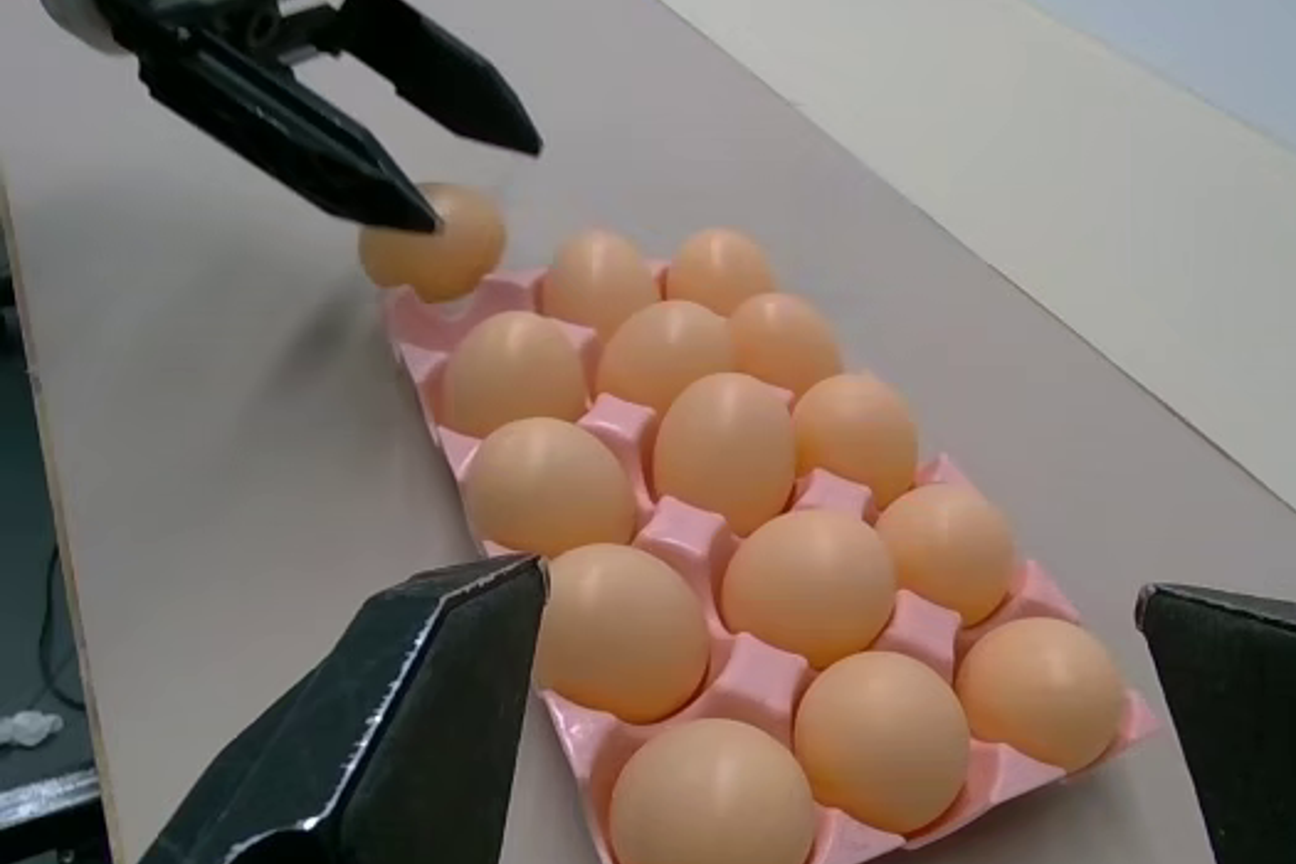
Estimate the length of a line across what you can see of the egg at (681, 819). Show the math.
Real span ~ 4.2 cm
Endpoints: (608, 819), (815, 819)
Apparent span = 815 - 608 = 207 px
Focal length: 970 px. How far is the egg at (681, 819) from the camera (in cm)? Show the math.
Distance from the camera = focal length * real span / apparent span = 970 * 4.2 / 207 = 19.7 cm
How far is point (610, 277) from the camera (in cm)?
32.1
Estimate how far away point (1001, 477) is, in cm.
34.7
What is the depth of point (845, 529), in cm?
23.9
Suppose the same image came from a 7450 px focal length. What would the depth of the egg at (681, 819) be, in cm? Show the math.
Distance from the camera = focal length * real span / apparent span = 7450 * 4.2 / 207 = 151.2 cm
